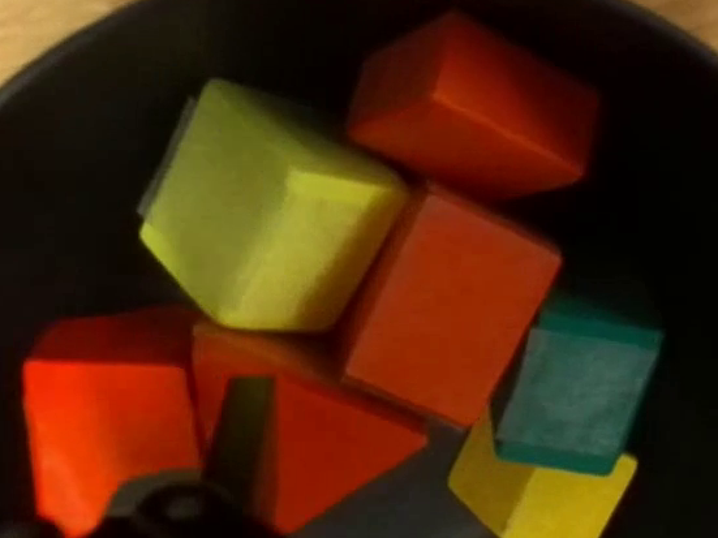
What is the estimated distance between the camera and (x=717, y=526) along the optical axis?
189 mm

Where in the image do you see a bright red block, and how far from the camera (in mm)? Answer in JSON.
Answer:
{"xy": [114, 424], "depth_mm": 157}

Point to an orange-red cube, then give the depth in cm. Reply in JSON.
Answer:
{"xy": [454, 309], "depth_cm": 16.4}

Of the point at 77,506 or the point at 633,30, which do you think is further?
the point at 77,506

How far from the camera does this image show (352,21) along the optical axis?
5.98 inches

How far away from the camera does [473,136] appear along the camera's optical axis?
153 millimetres

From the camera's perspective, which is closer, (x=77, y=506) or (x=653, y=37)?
(x=653, y=37)

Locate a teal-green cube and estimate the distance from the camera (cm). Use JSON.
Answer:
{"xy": [580, 394], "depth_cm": 17.3}

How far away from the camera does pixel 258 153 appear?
155 mm

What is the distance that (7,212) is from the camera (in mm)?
150

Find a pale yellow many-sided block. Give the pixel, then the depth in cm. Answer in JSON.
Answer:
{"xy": [265, 210], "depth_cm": 15.5}

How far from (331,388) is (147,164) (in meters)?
0.052

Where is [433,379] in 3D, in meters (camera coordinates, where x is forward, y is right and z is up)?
(0.167, 0.013, -0.020)

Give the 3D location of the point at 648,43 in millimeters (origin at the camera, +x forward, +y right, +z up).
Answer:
(140, 42, 32)

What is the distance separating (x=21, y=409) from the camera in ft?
0.569

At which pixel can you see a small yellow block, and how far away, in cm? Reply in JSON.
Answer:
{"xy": [550, 512], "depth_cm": 19.3}

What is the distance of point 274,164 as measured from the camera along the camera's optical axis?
153 millimetres

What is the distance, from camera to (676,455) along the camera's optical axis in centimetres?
19.7

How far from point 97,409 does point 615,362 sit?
0.298ft

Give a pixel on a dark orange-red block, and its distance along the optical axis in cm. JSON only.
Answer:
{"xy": [473, 111], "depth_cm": 14.9}

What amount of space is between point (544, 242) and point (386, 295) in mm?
28

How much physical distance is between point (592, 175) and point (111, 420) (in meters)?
0.099
